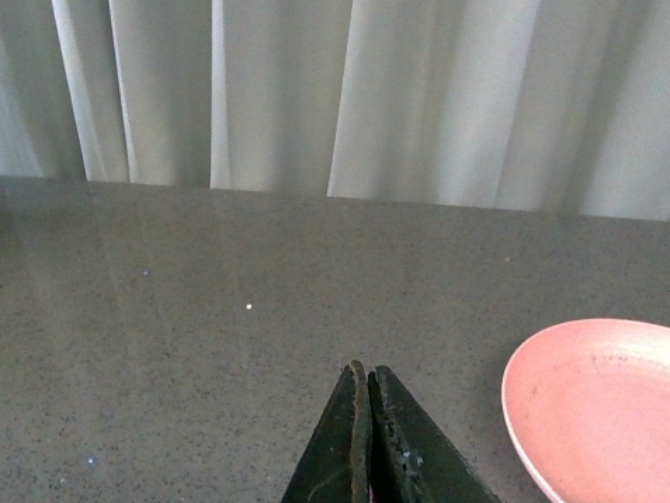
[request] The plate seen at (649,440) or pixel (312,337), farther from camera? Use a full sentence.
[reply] Between the plate seen at (649,440) and pixel (312,337), the greater distance from the camera belongs to pixel (312,337).
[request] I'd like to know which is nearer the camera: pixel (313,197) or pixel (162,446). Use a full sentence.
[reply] When pixel (313,197) and pixel (162,446) are compared by distance to the camera, the closer is pixel (162,446).
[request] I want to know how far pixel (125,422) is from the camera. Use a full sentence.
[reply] Pixel (125,422) has a depth from the camera of 39.6 centimetres.
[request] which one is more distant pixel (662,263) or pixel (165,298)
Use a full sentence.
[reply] Comparing how far pixel (662,263) and pixel (165,298) are from the camera, the farther is pixel (662,263).
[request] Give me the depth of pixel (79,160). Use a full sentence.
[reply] The depth of pixel (79,160) is 77.2 centimetres.
